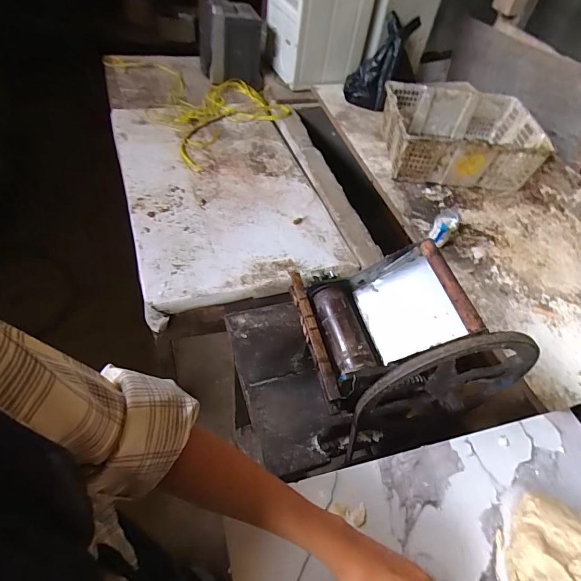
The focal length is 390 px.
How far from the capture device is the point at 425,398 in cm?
56.7

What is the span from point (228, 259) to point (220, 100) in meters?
0.799

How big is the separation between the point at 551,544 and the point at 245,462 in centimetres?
32.4

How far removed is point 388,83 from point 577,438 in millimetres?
1157

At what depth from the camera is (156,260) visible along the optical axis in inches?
38.27

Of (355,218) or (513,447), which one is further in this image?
(355,218)

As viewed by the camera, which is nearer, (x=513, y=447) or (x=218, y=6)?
(x=513, y=447)

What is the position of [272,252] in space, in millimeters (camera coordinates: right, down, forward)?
(-47, -100, 1036)

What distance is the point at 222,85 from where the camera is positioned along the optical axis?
1.571 m

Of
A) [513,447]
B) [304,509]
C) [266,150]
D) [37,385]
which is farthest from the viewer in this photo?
[266,150]

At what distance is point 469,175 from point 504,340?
929 mm

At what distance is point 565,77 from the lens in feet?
4.558

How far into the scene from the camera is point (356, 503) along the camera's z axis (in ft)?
1.489

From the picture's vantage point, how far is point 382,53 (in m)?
1.413

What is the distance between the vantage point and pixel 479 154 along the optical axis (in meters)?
1.173

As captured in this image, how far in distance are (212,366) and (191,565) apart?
0.645m

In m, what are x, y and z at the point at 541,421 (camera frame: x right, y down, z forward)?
(0.345, 0.181, 0.544)

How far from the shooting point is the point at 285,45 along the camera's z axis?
1537 millimetres

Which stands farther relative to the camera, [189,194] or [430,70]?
[430,70]

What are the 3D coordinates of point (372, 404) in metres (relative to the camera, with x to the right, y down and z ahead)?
(0.109, 0.151, 0.525)

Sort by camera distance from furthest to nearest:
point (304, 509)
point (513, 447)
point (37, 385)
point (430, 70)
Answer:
point (430, 70), point (513, 447), point (304, 509), point (37, 385)

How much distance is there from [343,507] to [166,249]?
75.0cm

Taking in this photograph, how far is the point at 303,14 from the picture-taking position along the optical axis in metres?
1.409
